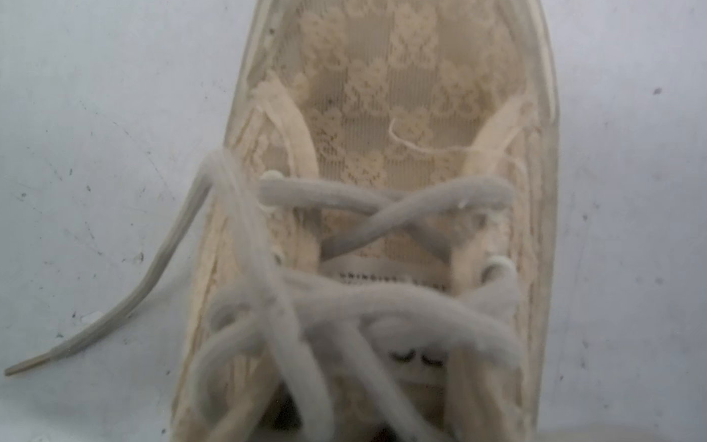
Along the camera's viewing axis, the spot at pixel (690, 385) is 11.7 centimetres out.
The Euclidean distance from the spot at pixel (87, 87) to the spot at pixel (693, 237) measures 23.6 centimetres.
A straight line from the spot at pixel (690, 385) to the spot at pixel (197, 145) would be 19.1 centimetres long.
The range from the camera to the spot at pixel (693, 237) is 12.0 centimetres.
